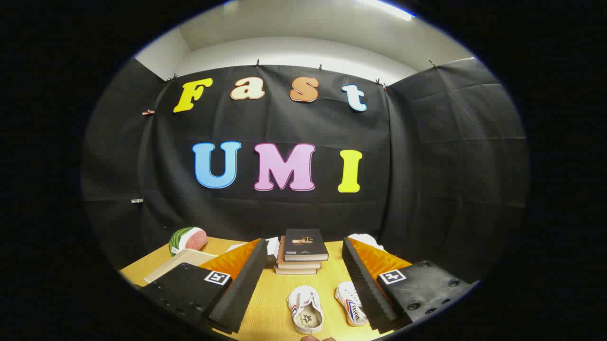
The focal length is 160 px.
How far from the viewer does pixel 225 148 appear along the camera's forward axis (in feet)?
2.694

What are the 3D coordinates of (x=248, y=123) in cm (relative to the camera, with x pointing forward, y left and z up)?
(84.2, 35.8, 36.6)

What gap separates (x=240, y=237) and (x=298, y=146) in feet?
2.464

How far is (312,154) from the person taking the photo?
0.924 metres

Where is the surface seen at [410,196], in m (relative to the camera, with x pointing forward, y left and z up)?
(0.871, -0.691, -0.154)

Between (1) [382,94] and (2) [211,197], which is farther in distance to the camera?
(1) [382,94]

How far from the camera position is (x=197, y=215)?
788mm

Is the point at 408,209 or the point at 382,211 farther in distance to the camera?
the point at 382,211

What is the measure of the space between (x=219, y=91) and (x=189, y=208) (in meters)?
0.918

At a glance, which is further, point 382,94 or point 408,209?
point 382,94

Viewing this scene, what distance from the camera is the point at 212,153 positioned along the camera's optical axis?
806 millimetres

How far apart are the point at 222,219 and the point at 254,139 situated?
0.592 m

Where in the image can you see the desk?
(266, 302)

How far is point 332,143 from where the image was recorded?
946 millimetres

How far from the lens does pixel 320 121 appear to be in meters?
0.928

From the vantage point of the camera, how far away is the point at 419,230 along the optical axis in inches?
29.76

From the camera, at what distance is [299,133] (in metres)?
0.904

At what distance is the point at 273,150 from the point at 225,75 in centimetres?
79.3
